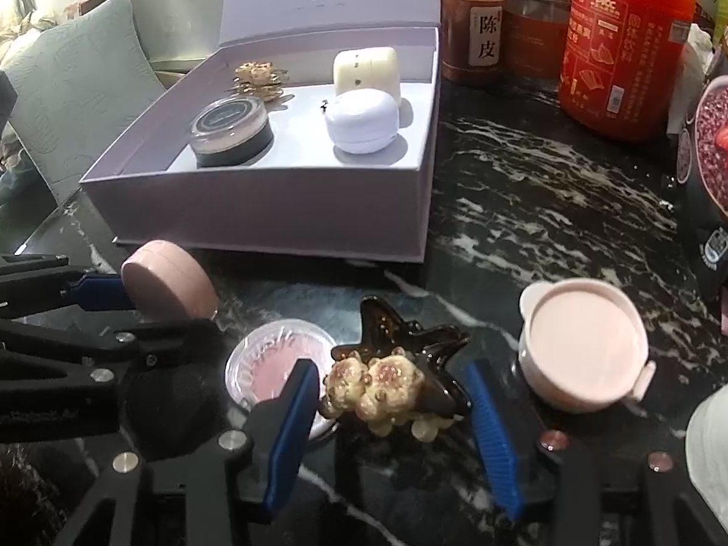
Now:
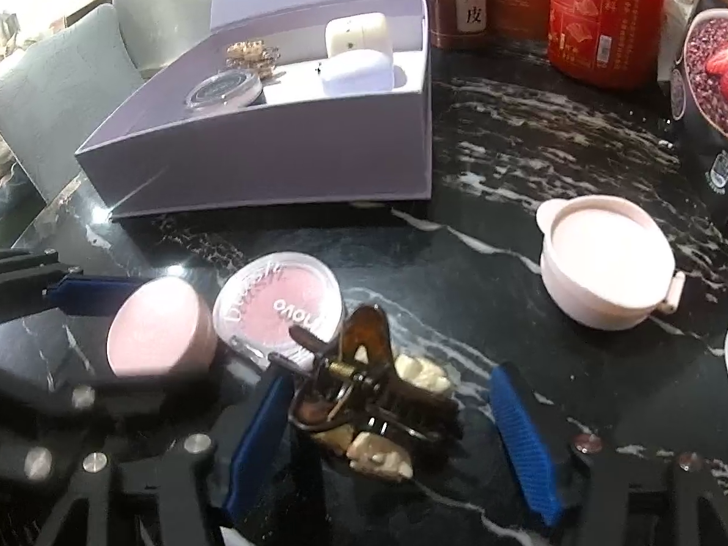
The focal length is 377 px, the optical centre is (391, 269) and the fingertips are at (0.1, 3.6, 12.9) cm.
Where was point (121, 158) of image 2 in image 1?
[126, 192]
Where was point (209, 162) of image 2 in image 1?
[212, 210]
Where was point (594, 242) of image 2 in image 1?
[571, 330]
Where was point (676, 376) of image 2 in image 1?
[633, 457]
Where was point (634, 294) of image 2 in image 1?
[601, 387]
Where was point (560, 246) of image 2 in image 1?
[538, 333]
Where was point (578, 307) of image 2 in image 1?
[546, 394]
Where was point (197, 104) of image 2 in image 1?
[202, 134]
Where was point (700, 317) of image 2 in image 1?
[669, 398]
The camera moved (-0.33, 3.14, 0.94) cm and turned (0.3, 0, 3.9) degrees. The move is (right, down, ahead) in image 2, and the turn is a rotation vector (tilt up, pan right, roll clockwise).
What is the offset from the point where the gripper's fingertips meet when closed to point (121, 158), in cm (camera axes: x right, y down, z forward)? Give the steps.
Match in image 1: (126, 192)
Lens distortion: too large to triangulate
Depth ≈ 17.2 cm
Right of the camera ≈ -15.8 cm
Down from the camera ≈ -6.5 cm
From the fingertips = (right, down, depth) - fingertips = (-15.8, -6.5, 17.2) - (0.1, 3.6, 12.9) = (-15.9, -10.1, 4.3) cm
Between the fingers? no
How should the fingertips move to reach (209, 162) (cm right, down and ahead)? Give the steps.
Match in image 1: (212, 210)
Lens distortion: too large to triangulate
Depth ≈ 17.5 cm
Right of the camera ≈ -9.5 cm
Down from the camera ≈ -5.6 cm
From the fingertips = (right, down, depth) - fingertips = (-9.5, -5.6, 17.5) - (0.1, 3.6, 12.9) = (-9.6, -9.2, 4.6) cm
Between the fingers? no
